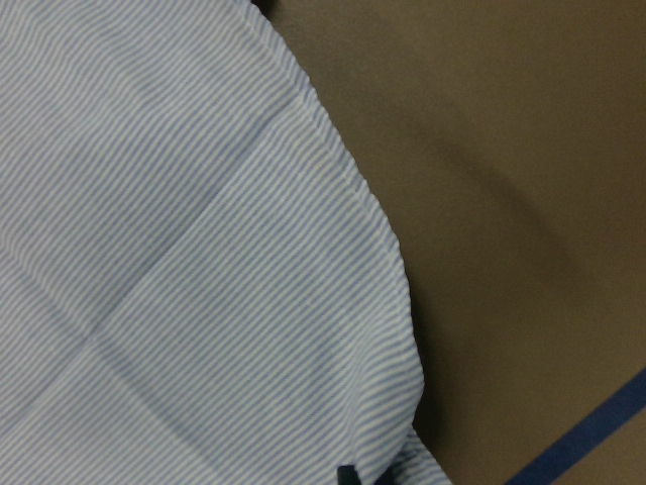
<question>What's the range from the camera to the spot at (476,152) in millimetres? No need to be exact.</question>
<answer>~171 mm.</answer>
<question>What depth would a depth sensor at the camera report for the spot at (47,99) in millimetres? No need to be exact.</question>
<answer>~188 mm.</answer>
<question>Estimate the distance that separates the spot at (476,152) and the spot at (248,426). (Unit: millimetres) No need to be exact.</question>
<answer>~131 mm.</answer>
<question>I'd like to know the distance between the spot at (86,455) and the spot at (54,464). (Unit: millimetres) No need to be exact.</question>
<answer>~15 mm.</answer>
